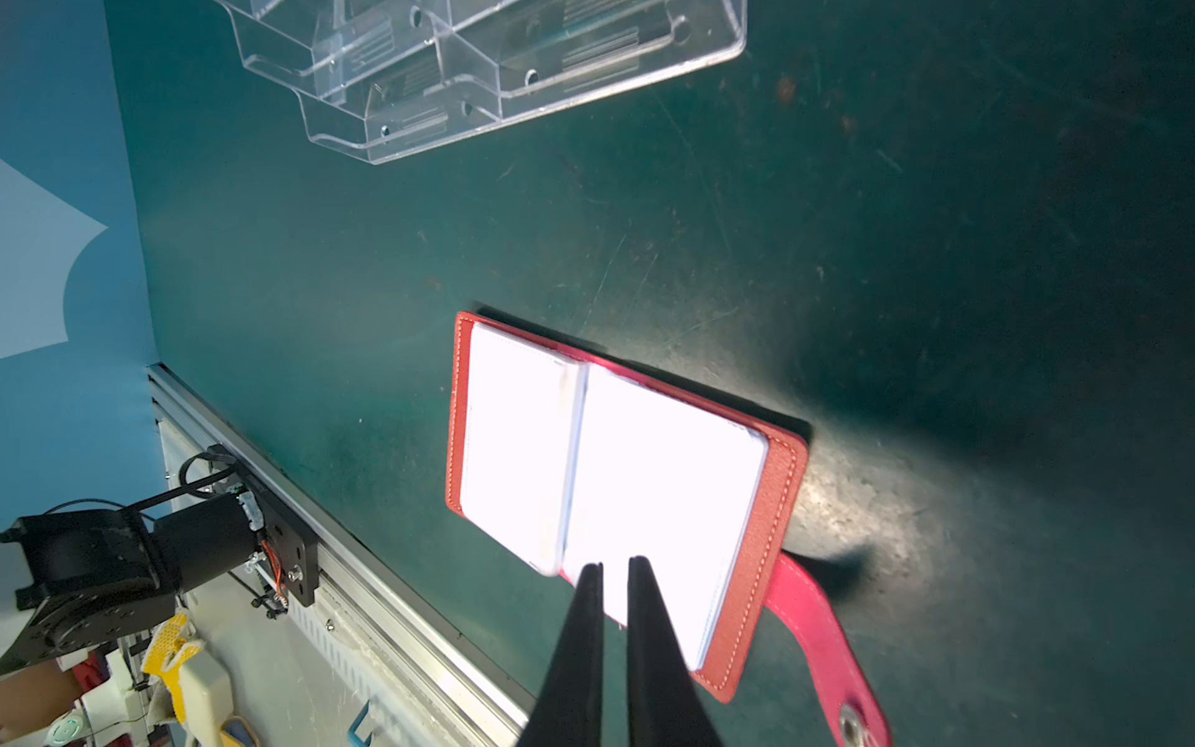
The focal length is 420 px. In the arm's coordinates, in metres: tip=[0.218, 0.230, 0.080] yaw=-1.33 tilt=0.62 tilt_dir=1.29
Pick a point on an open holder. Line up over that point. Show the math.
Open holder: at (769, 517)
Spot straight below the gripper: (694, 482)
Error right in the picture ≈ 0.025 m
Error up in the picture ≈ -0.006 m
Picture right, in the arm's axes = (cos(yaw), sin(yaw)) = (cos(-1.33), sin(-1.33)) = (0.238, -0.971)
Picture up, in the arm's axes = (-sin(yaw), cos(yaw)) = (0.971, 0.238)
Move = error right × picture right + error up × picture up = 0.025 × (0.238, -0.971) + (-0.006) × (0.971, 0.238) = (0.000, -0.026) m
New position = tip + move = (0.218, 0.230) + (0.000, -0.026) = (0.218, 0.204) m
Length of the move = √(0.000² + (-0.026)²) = 0.026 m
Already lined up (within 0.02 m)? 0.026 ≥ 0.02, so no
